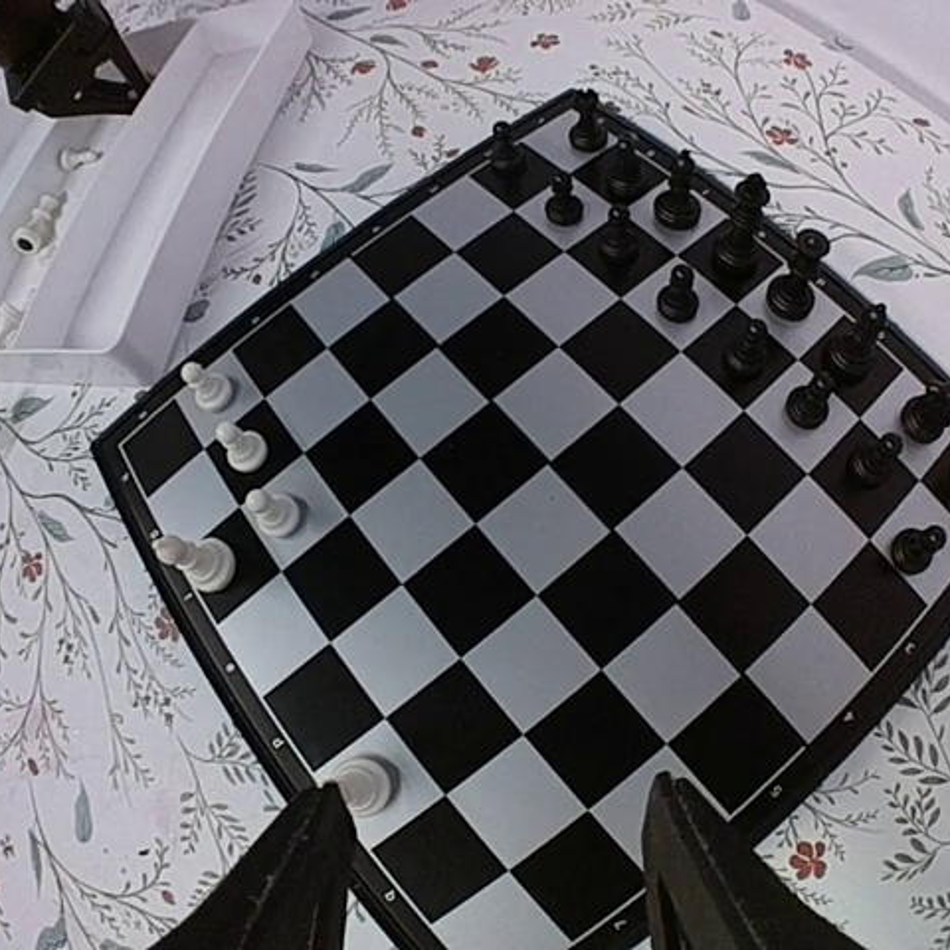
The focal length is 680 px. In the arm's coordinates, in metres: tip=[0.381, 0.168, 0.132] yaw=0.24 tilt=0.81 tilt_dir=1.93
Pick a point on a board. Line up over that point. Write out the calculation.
Board: at (574, 572)
Going straight down, the gripper lands at: (536, 765)
Offset right in the image ≈ 0.014 m
Offset up in the image ≈ 0.060 m
Image right, in the arm's axes = (cos(yaw), sin(yaw)) = (cos(0.24), sin(0.24)) = (0.971, 0.238)
Image up, in the arm's axes = (-sin(yaw), cos(yaw)) = (-0.238, 0.971)
Move = offset right · image right + offset up · image up = 0.014 · (0.971, 0.238) + 0.060 · (-0.238, 0.971) = (-0.001, 0.062) m
Goal = tip + move = (0.381, 0.168) + (-0.001, 0.062) = (0.380, 0.230) m
Length of the move = √((-0.001)² + 0.062²) = 0.062 m
Lined up already (within 0.02 m)? 0.062 ≥ 0.02, so no
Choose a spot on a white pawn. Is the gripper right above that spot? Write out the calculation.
White pawn: at (206, 563)
Going straight down, the gripper lands at: (536, 765)
Offset right in the image ≈ -0.111 m
Offset up in the image ≈ 0.066 m
Image right, in the arm's axes = (cos(yaw), sin(yaw)) = (cos(0.24), sin(0.24)) = (0.971, 0.238)
Image up, in the arm's axes = (-sin(yaw), cos(yaw)) = (-0.238, 0.971)
Move = offset right · image right + offset up · image up = -0.111 · (0.971, 0.238) + 0.066 · (-0.238, 0.971) = (-0.123, 0.038) m
Goal = tip + move = (0.381, 0.168) + (-0.123, 0.038) = (0.258, 0.206) m
Length of the move = √((-0.123)² + 0.038²) = 0.129 m
Lined up (within 0.02 m)? 0.129 ≥ 0.02, so no
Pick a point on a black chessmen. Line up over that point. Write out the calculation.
Black chessmen: at (675, 208)
Going straight down, the gripper lands at: (536, 765)
Offset right in the image ≈ 0.065 m
Offset up in the image ≈ 0.199 m
Image right, in the arm's axes = (cos(yaw), sin(yaw)) = (cos(0.24), sin(0.24)) = (0.971, 0.238)
Image up, in the arm's axes = (-sin(yaw), cos(yaw)) = (-0.238, 0.971)
Move = offset right · image right + offset up · image up = 0.065 · (0.971, 0.238) + 0.199 · (-0.238, 0.971) = (0.016, 0.209) m
Goal = tip + move = (0.381, 0.168) + (0.016, 0.209) = (0.397, 0.377) m
Length of the move = √(0.016² + 0.209²) = 0.210 m
Lined up already (within 0.02 m)? 0.210 ≥ 0.02, so no
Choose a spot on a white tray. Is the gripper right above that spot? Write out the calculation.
White tray: at (105, 295)
Going straight down, the gripper lands at: (536, 765)
Offset right in the image ≈ -0.217 m
Offset up in the image ≈ 0.217 m
Image right, in the arm's axes = (cos(yaw), sin(yaw)) = (cos(0.24), sin(0.24)) = (0.971, 0.238)
Image up, in the arm's axes = (-sin(yaw), cos(yaw)) = (-0.238, 0.971)
Move = offset right · image right + offset up · image up = -0.217 · (0.971, 0.238) + 0.217 · (-0.238, 0.971) = (-0.262, 0.159) m
Goal = tip + move = (0.381, 0.168) + (-0.262, 0.159) = (0.119, 0.327) m
Length of the move = √((-0.262)² + 0.159²) = 0.306 m
Lined up (within 0.02 m)? 0.306 ≥ 0.02, so no
